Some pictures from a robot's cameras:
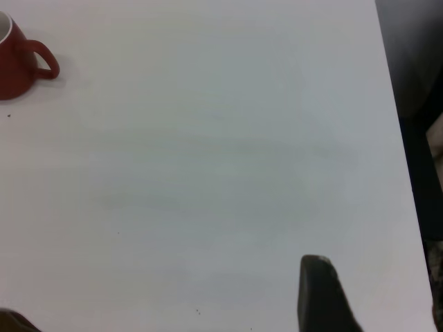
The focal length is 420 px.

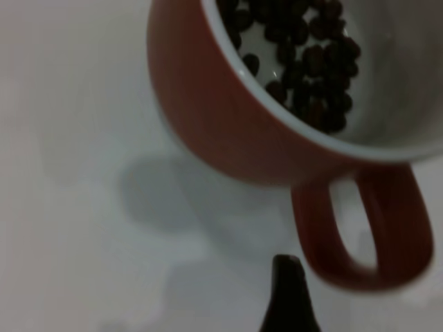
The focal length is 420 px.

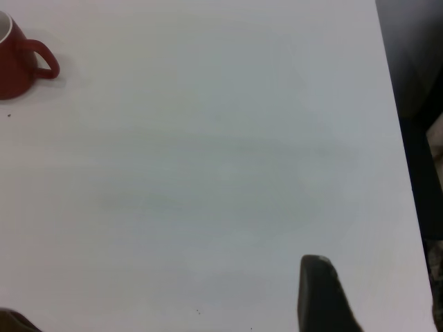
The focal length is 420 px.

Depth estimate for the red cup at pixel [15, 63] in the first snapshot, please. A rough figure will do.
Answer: Maybe 52 cm.
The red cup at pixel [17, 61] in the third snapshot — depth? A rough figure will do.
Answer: The red cup at pixel [17, 61] in the third snapshot sits about 53 cm away.
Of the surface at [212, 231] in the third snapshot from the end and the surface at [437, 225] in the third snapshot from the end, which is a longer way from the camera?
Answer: The more distant is the surface at [437, 225] in the third snapshot from the end.
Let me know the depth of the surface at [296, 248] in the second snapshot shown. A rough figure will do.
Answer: 18 cm.
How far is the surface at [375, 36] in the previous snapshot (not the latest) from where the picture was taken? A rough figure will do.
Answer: Looks like 18 cm.
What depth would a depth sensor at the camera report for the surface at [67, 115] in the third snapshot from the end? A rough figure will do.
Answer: The surface at [67, 115] in the third snapshot from the end sits about 55 cm away.
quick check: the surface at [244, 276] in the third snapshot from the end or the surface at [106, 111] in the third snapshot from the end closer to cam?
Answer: The surface at [244, 276] in the third snapshot from the end is the nearer one.
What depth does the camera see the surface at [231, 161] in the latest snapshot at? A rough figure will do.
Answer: The depth is 53 cm.
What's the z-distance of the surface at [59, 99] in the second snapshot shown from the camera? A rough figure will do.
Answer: 16 cm.
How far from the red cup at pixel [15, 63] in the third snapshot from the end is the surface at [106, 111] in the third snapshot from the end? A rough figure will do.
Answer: Close to 12 cm.
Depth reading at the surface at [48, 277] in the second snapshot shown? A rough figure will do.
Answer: Roughly 16 cm from the viewpoint.
